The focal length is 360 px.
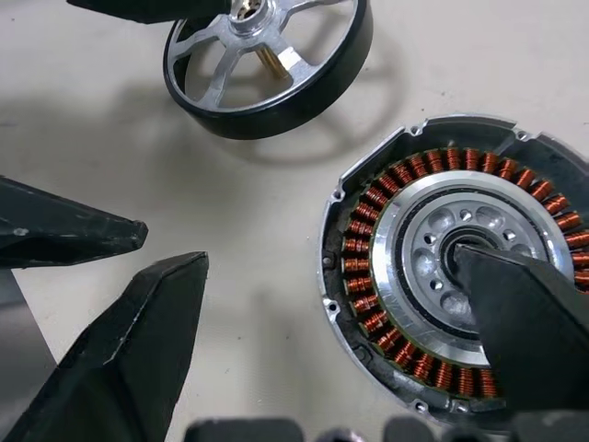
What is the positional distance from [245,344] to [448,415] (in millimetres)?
72

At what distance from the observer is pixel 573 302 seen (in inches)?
2.57

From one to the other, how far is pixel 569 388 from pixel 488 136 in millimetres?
90

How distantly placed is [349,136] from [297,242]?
0.05 m

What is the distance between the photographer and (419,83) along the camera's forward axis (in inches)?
6.34

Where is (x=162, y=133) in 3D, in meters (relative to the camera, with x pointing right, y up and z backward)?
(-0.063, 0.043, -0.180)

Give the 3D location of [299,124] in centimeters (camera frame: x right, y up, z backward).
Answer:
(0.4, 3.6, -13.7)

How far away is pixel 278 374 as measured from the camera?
133mm

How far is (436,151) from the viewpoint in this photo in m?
0.13

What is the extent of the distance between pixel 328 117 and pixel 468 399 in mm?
121

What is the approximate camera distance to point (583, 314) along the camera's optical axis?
63 mm

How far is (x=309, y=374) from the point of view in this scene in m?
0.13

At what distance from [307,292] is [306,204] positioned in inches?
1.46

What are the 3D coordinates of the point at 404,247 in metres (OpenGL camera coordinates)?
(0.038, -0.009, -0.119)

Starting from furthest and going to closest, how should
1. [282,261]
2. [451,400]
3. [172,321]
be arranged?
[282,261] > [451,400] > [172,321]

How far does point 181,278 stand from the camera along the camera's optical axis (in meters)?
0.08

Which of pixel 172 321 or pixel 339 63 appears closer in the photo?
pixel 172 321

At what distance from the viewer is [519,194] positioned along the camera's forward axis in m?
0.12

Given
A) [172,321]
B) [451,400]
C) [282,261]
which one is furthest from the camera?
[282,261]

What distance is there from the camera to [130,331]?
2.46 inches

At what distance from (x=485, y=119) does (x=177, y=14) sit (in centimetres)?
10.9

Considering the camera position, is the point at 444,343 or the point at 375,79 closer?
the point at 444,343

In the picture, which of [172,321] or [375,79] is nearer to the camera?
[172,321]
